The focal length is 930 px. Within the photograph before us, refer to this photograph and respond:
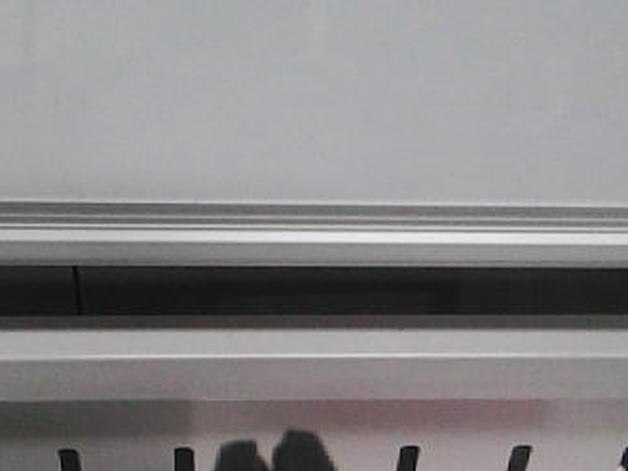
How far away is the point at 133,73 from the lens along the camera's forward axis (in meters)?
0.240

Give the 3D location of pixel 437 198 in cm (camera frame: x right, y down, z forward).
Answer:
(3.6, -1.1, 27.4)

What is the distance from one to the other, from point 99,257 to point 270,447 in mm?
103

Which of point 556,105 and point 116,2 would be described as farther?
point 556,105

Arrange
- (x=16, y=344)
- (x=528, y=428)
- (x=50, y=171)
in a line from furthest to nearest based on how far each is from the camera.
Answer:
1. (x=528, y=428)
2. (x=16, y=344)
3. (x=50, y=171)

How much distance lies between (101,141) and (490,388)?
0.482 feet

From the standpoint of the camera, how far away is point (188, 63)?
0.789ft

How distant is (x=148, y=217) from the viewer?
10.56 inches

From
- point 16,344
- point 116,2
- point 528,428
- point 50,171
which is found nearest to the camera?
point 116,2

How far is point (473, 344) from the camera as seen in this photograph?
0.975ft

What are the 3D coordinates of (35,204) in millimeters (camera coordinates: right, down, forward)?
(-80, -9, 262)

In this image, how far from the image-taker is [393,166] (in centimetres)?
26.5

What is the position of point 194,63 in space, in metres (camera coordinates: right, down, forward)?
(-0.031, -0.044, 0.241)

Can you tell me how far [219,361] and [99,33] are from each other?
0.360 ft

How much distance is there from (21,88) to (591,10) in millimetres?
148

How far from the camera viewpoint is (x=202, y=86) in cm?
24.5

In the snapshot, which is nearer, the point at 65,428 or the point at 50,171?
the point at 50,171

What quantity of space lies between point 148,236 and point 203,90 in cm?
4.8

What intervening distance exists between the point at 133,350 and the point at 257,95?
0.094 m

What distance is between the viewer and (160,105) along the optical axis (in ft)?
0.809

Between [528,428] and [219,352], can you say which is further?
[528,428]

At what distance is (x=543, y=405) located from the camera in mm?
322

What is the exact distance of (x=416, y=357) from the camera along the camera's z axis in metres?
0.292
